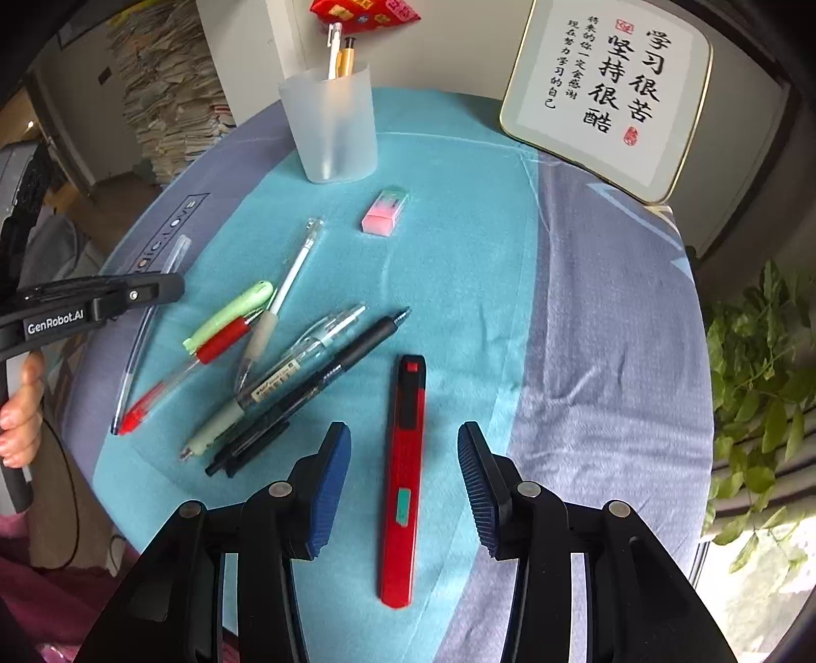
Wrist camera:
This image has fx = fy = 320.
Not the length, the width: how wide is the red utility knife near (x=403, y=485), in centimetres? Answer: The real-world width of the red utility knife near (x=403, y=485) is close to 1.5 cm.
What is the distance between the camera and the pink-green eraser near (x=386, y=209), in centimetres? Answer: The pink-green eraser near (x=386, y=209) has a depth from the camera of 20.0 cm.
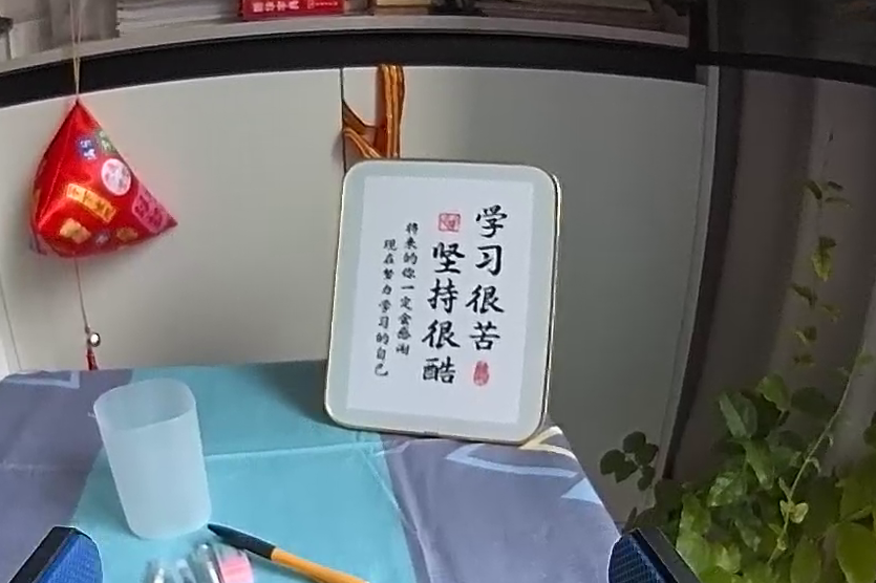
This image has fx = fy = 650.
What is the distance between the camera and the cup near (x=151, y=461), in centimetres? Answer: The cup near (x=151, y=461) has a depth from the camera of 41.2 cm.
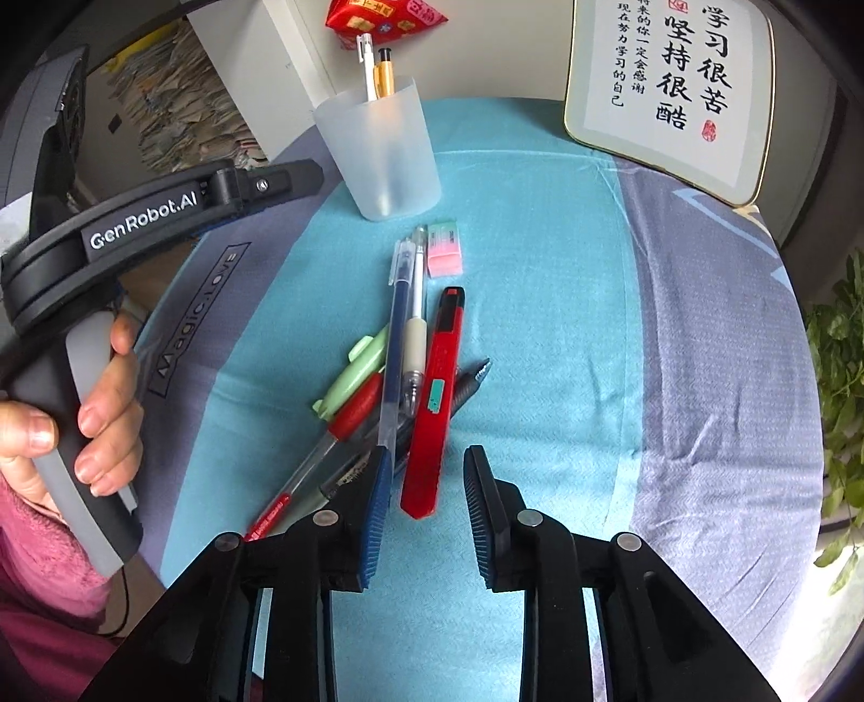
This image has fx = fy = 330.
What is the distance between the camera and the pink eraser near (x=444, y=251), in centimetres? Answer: The pink eraser near (x=444, y=251) has a depth from the camera of 18.8 cm.
